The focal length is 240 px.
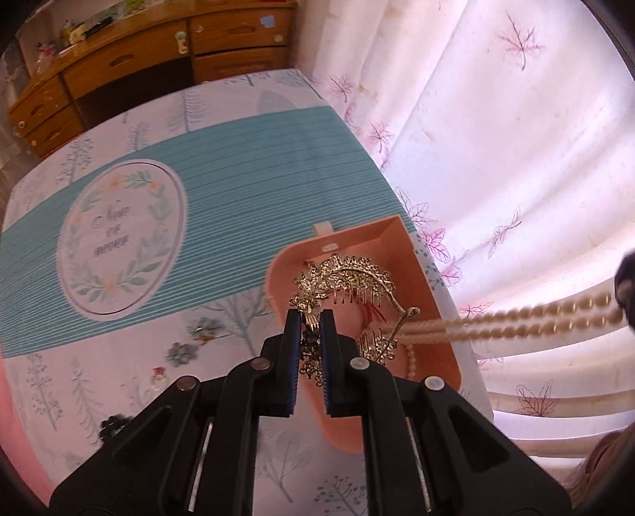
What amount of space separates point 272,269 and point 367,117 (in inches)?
17.27

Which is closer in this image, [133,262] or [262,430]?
[262,430]

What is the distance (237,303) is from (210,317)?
0.03 metres

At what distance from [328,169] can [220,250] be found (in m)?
0.16

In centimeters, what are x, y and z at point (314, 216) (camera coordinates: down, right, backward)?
(-3.5, 0.3, -25.6)

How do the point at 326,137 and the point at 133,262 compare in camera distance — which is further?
the point at 326,137

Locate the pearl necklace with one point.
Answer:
[516,322]

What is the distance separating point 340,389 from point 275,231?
0.619 feet

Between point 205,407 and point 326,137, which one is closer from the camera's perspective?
point 205,407

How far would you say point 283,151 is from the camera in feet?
0.93

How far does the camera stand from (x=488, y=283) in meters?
0.27

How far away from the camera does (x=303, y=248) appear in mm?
199

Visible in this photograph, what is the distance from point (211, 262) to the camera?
22.0 centimetres

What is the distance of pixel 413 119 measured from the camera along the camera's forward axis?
1.010 ft

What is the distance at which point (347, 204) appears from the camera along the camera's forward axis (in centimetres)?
26.8

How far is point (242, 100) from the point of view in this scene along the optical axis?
31.6cm

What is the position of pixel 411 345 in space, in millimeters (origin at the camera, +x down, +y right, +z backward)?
(96, 101, -216)

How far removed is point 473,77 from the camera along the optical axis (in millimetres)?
190
